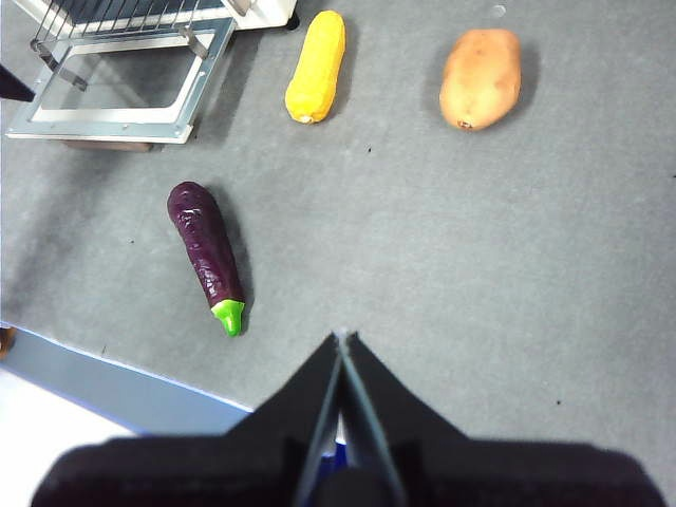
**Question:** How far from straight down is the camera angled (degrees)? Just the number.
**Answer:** 29

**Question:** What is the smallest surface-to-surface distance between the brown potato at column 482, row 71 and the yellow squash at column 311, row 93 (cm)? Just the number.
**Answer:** 11.5

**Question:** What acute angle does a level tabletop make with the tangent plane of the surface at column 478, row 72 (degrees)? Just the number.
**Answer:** 9

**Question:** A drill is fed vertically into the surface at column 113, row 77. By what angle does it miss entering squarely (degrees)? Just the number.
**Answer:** 1

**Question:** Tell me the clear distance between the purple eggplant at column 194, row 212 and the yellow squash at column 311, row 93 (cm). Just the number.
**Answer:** 11.2

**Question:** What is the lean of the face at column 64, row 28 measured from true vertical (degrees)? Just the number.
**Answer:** 6

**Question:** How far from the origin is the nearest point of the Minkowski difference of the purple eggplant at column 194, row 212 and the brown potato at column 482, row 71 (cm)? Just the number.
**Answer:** 22.6

